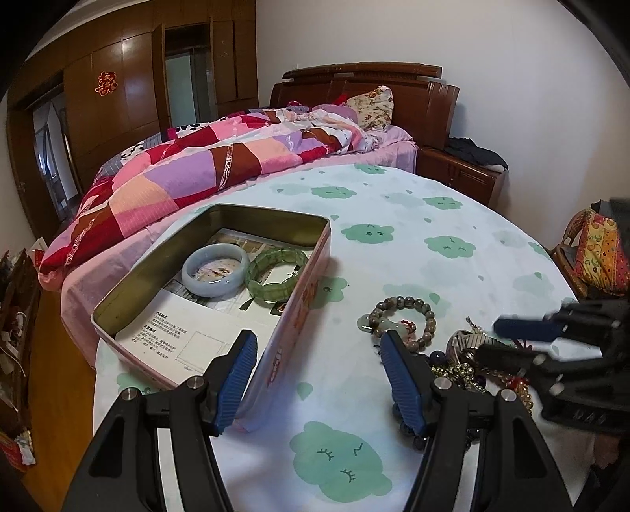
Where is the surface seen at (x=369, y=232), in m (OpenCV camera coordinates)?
(0.065, -0.048, 0.293)

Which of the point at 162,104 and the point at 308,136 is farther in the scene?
the point at 162,104

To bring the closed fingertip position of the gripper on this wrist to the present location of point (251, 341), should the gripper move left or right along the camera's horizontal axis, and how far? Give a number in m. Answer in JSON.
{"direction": "left", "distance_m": 0.031}

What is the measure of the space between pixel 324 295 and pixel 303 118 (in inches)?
56.53

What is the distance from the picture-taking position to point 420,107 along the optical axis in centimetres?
121.1

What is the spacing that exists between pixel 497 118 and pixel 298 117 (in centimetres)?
132.4

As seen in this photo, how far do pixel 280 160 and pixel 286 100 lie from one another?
1820 millimetres

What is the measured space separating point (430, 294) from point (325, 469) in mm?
177

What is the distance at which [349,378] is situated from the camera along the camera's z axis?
0.517 feet

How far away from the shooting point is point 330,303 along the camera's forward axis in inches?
8.35

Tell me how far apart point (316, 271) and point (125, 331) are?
0.184 meters

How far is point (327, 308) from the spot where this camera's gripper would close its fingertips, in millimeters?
78

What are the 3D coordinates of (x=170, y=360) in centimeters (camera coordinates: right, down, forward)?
(-11.4, 6.9, 15.4)

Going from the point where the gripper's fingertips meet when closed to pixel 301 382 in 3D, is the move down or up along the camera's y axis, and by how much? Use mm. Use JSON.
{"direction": "down", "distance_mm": 42}

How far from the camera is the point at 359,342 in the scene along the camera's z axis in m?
0.181

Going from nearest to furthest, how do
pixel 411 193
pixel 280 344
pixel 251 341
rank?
1. pixel 251 341
2. pixel 280 344
3. pixel 411 193

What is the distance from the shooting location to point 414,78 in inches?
46.72

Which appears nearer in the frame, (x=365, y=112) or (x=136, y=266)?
(x=136, y=266)

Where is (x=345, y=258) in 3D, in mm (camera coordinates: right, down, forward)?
(30, -13, 258)

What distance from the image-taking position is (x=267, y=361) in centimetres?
12.3

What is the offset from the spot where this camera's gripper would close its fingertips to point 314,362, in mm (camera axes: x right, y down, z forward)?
(-2, 31, 38)

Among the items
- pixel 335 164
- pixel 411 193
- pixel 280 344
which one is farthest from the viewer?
pixel 335 164

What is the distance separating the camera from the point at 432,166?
1266 mm

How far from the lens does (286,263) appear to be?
9.86 inches

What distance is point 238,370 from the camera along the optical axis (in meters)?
0.090

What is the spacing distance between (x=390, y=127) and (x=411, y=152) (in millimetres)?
255

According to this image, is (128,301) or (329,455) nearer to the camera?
(329,455)
